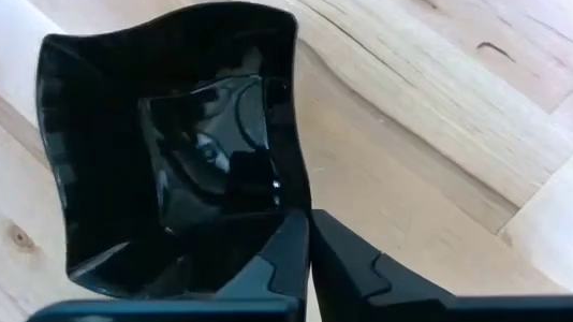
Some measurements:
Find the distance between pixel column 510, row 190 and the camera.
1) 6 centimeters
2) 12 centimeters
2
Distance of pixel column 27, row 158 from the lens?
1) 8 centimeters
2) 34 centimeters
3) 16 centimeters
3
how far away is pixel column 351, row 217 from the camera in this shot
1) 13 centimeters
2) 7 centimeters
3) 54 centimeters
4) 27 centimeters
1
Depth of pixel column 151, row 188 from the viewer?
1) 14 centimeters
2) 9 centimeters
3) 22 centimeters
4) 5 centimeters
1
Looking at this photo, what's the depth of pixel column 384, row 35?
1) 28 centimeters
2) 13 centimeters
2
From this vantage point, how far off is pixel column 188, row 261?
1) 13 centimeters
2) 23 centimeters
1
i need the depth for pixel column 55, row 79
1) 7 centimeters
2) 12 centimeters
2
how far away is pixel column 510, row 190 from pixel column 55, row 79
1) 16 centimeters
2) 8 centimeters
1
